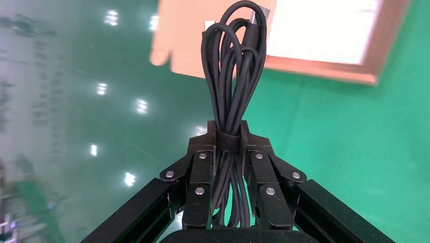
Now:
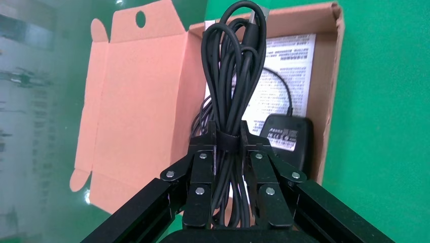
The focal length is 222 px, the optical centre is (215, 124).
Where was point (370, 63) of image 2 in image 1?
out of view
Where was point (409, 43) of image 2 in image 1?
out of view
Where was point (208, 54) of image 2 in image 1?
moved
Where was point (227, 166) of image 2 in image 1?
moved
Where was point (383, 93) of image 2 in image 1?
out of view
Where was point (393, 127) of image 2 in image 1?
out of view
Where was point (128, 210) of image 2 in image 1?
on the gripper
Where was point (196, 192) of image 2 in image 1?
on the gripper
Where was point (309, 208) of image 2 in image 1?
on the gripper
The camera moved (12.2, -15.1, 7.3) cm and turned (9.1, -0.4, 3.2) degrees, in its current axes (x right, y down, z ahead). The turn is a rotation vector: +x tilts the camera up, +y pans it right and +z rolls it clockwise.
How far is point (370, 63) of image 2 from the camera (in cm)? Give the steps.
Match in image 1: out of view, so can't triangulate
Estimated depth ~ 19.9 cm
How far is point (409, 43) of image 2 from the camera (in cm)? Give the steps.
Match in image 1: out of view, so can't triangulate
Estimated depth ~ 18.3 cm
